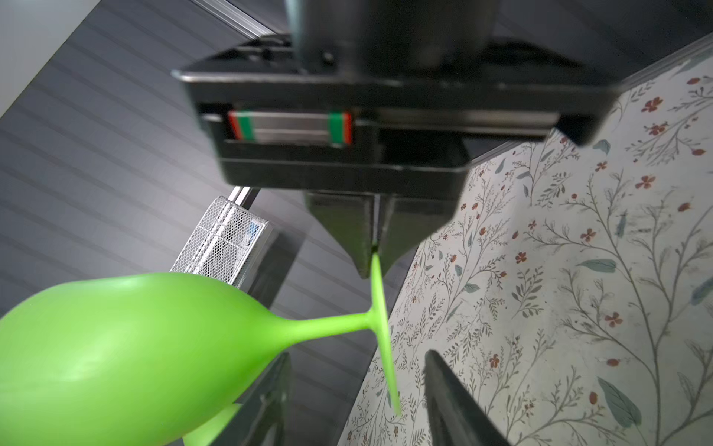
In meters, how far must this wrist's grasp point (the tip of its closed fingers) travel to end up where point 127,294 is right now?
0.097

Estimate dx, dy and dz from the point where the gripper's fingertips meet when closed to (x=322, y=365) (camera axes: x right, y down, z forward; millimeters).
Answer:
(-85, 276, 524)

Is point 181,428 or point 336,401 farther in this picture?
point 336,401

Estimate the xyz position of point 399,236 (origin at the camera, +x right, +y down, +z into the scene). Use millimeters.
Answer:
(15, 4, 87)

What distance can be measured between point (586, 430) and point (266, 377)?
263mm

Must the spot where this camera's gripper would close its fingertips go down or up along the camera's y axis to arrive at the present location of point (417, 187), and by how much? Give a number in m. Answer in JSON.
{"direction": "up", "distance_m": 0.060}

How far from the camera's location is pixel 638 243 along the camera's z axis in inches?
8.72

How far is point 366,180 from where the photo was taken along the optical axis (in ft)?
0.221

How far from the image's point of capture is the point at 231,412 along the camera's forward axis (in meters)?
0.294

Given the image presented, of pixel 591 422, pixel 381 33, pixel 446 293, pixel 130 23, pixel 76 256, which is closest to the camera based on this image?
pixel 381 33

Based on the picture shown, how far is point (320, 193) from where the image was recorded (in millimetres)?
73

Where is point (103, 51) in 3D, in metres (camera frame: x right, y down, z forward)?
(-0.583, -0.369, 0.573)

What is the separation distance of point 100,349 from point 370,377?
564 millimetres

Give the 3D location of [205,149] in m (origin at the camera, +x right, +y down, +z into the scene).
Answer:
(-0.364, -0.166, 0.601)

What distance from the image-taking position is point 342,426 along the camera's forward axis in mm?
614

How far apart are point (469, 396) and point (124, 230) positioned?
2.383 feet

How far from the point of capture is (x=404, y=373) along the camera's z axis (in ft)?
1.489

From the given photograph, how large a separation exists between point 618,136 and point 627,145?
2.0 centimetres

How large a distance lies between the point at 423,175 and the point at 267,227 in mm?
495

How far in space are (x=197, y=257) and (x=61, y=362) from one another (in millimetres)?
444

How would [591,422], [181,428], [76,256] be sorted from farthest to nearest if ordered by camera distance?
[76,256], [591,422], [181,428]

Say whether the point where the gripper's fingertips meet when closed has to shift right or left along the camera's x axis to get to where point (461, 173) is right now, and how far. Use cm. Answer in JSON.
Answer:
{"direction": "right", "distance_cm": 2.8}

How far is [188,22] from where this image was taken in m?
0.621

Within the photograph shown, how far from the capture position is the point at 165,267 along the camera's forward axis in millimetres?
563

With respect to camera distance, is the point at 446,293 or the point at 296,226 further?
the point at 296,226

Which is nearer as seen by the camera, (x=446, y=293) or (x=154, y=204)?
(x=446, y=293)

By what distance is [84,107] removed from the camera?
555 mm
